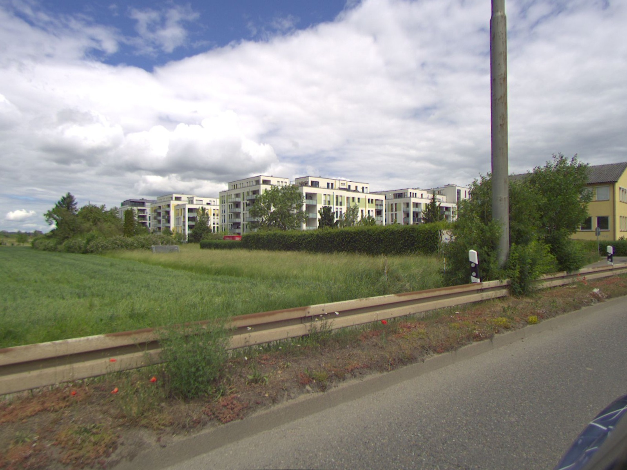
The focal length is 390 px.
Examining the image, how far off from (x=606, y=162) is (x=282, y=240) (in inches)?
1688

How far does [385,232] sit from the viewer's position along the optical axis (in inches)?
1678

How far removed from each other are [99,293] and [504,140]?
15211mm

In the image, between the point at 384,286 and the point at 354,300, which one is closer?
the point at 354,300

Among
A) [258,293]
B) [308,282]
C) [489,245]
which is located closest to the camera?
[489,245]

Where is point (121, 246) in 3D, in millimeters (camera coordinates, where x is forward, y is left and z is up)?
(55263, 28124, -1648)

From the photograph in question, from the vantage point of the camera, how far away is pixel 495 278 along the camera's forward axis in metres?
7.22

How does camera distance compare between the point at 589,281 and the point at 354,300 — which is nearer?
the point at 589,281

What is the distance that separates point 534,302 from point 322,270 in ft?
41.6

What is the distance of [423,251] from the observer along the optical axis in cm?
3908

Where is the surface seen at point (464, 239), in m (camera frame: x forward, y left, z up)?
(7.64, -2.89, -0.09)

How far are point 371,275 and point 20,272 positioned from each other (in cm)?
2303

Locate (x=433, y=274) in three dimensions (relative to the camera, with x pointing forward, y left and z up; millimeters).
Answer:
(19179, -5743, -1832)

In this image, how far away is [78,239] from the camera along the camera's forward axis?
62358 mm

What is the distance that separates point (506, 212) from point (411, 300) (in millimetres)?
7067

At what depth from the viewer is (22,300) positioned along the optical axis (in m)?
11.8

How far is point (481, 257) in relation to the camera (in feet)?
24.6

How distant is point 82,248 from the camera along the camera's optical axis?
192 feet

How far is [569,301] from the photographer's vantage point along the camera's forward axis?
762cm

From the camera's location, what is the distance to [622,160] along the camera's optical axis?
50.7 meters

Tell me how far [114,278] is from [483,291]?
66.3ft

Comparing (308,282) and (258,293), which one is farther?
(308,282)

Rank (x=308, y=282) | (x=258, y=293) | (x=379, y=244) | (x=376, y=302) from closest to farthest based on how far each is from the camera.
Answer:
1. (x=258, y=293)
2. (x=376, y=302)
3. (x=308, y=282)
4. (x=379, y=244)
